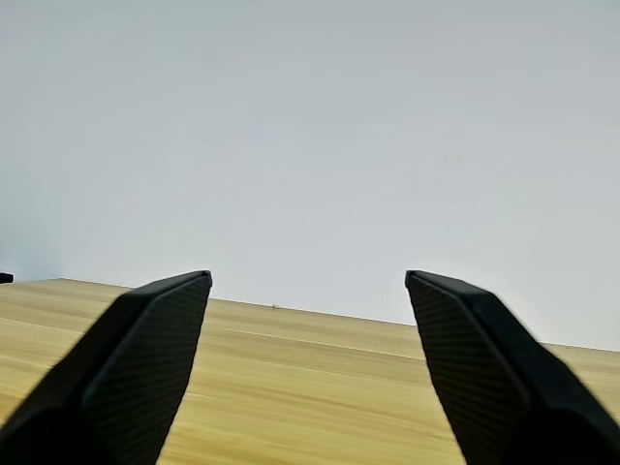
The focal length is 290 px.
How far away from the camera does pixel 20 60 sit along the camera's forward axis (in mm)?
871

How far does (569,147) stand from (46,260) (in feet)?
4.846

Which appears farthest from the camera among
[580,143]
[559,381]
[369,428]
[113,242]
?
[113,242]

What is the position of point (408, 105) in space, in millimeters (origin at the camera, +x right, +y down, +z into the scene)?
(233, -346, 705)

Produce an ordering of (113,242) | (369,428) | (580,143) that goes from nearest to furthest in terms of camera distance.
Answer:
(369,428)
(580,143)
(113,242)

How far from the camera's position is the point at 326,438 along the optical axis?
0.971 feet

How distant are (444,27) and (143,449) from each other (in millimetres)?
887

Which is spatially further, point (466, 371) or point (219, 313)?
point (219, 313)

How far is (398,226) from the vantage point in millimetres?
744

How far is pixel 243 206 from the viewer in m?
0.807

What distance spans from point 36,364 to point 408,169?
77.5cm

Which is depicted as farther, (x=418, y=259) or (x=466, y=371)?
(x=418, y=259)

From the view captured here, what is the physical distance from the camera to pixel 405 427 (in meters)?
0.323

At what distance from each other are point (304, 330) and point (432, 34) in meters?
0.735

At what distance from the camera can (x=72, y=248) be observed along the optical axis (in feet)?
3.003

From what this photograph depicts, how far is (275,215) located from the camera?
0.795m

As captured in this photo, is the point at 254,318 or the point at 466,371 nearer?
the point at 466,371

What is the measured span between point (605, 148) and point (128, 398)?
94.3 cm

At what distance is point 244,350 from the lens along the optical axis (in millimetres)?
503

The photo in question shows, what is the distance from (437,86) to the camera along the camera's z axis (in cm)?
68.9

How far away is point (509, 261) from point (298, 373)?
58.6cm

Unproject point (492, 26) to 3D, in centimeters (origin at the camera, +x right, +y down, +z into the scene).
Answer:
(40.7, -50.1, 65.3)

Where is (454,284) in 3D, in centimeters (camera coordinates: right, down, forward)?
(3.9, 0.9, 8.1)
